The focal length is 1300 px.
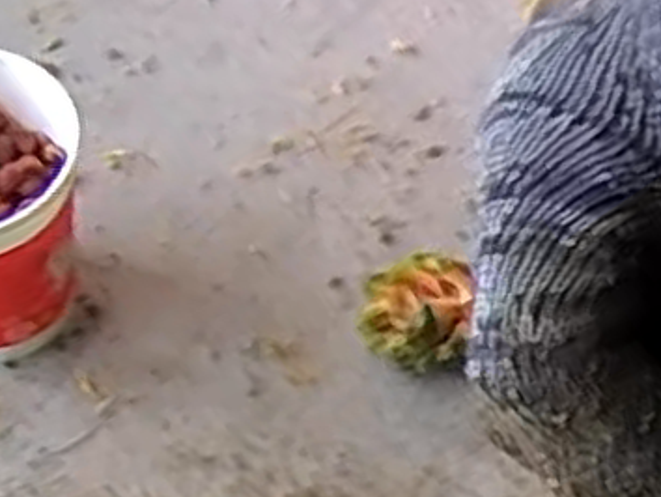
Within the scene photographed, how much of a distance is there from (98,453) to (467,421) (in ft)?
0.394

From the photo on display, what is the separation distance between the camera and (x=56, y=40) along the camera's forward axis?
1.663ft

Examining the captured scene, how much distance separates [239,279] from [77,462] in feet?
0.283

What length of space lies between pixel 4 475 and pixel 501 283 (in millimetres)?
235

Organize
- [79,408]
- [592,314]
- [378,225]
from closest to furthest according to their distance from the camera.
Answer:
[592,314] → [79,408] → [378,225]

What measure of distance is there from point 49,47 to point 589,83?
0.325m

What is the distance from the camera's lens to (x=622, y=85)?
22.1 cm

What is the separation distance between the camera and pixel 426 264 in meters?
0.424

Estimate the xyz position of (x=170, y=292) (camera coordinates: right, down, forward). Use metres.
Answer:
(-0.055, 0.015, 0.448)

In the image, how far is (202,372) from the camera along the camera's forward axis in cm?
42.9

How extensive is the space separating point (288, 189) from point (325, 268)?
0.121 feet

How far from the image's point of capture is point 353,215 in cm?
47.2

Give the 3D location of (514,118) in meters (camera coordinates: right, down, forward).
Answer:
(0.032, -0.022, 0.227)

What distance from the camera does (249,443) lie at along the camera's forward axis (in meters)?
0.417

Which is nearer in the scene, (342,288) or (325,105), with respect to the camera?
(342,288)

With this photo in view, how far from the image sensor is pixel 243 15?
1.722 ft

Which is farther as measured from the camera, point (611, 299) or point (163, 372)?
point (163, 372)

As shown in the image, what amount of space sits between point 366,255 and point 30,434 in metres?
0.133

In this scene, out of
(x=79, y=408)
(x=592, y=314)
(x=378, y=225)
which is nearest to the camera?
(x=592, y=314)

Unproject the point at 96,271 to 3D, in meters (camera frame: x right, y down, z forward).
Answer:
(-0.082, 0.008, 0.451)

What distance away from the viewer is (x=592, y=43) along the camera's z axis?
22.6cm

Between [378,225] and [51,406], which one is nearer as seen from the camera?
[51,406]

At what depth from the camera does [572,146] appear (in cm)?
22.0
